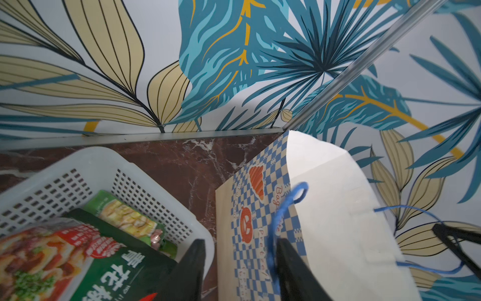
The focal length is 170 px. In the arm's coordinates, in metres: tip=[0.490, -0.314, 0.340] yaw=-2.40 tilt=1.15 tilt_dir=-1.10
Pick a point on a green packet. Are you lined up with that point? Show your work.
Green packet: pixel (104, 206)
Spot straight below the gripper: (164, 264)
Offset right in the picture: about -0.111 m
Offset up in the picture: about 0.084 m
Picture right, in the arm's axes = (cos(yaw), sin(yaw)) = (cos(-2.40), sin(-2.40)) = (-0.737, -0.675)
Picture up, in the arm's axes = (-sin(yaw), cos(yaw)) = (0.675, -0.737)
Move = offset right * picture right + offset up * picture up = -0.111 * (-0.737, -0.675) + 0.084 * (0.675, -0.737) = (0.139, 0.013) m
New position = tip + move = (0.490, -0.314) + (0.139, 0.013) = (0.629, -0.301) m
Distance to move = sqrt(0.139^2 + 0.013^2) = 0.140 m
Lined up (within 0.02 m)? 0.140 >= 0.02, so no
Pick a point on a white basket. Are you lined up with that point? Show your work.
White basket: pixel (94, 169)
Spot straight below the gripper: (164, 264)
Offset right in the picture: about -0.139 m
Offset up in the picture: about 0.124 m
Picture right, in the arm's axes = (cos(yaw), sin(yaw)) = (cos(-2.40), sin(-2.40)) = (-0.737, -0.675)
Picture up, in the arm's axes = (-sin(yaw), cos(yaw)) = (0.675, -0.737)
Move = offset right * picture right + offset up * picture up = -0.139 * (-0.737, -0.675) + 0.124 * (0.675, -0.737) = (0.186, 0.002) m
New position = tip + move = (0.490, -0.314) + (0.186, 0.002) = (0.676, -0.312) m
Distance to move = sqrt(0.186^2 + 0.002^2) = 0.186 m
Lined up (within 0.02 m)? 0.186 >= 0.02, so no
